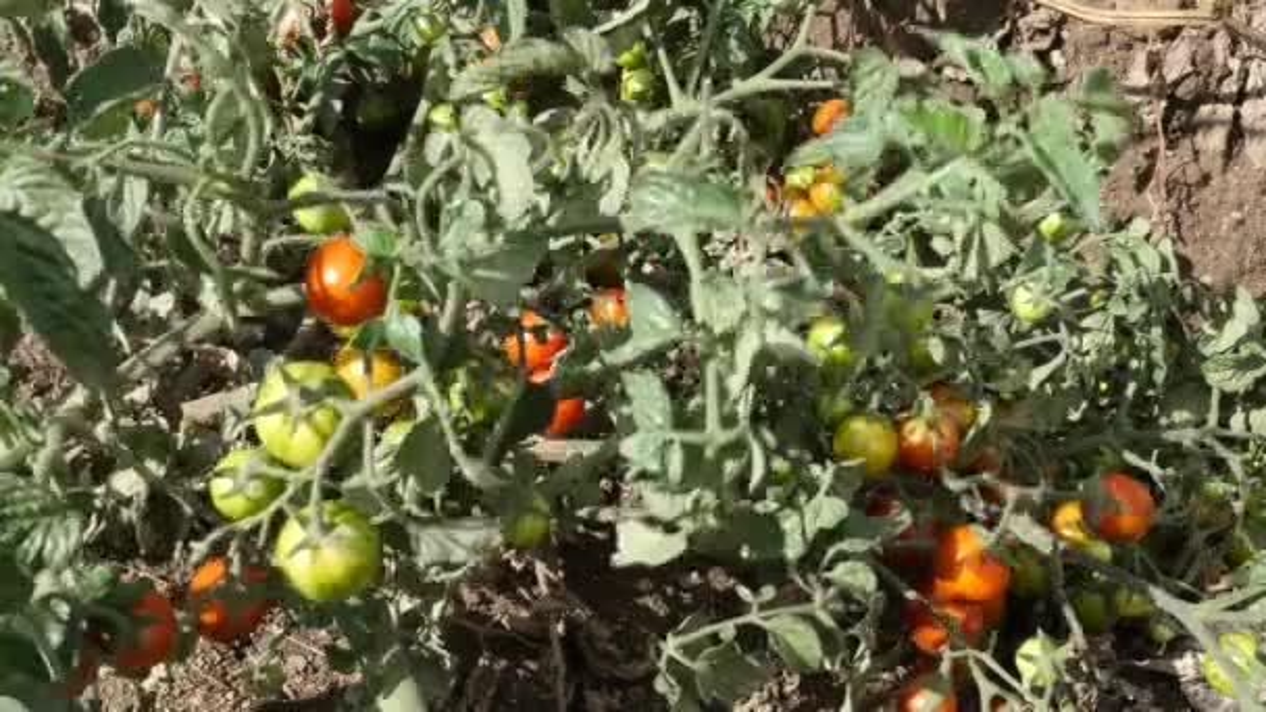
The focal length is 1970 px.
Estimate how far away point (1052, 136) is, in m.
0.713
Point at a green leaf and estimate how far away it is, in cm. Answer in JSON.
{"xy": [515, 67], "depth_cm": 82.0}
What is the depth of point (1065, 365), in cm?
107.9
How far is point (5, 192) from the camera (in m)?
0.659
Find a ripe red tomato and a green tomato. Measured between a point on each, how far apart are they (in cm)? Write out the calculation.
Ripe red tomato: pixel (344, 284), depth ~ 84.1 cm
Green tomato: pixel (330, 552), depth ~ 79.2 cm
Offset in the image plane ~ 11.0 cm
Depth offset = 84.1 - 79.2 = 4.9 cm
Straight-line distance = sqrt(offset in the image plane**2 + depth offset**2) = sqrt(11.0**2 + 4.9**2) = 12.0 cm
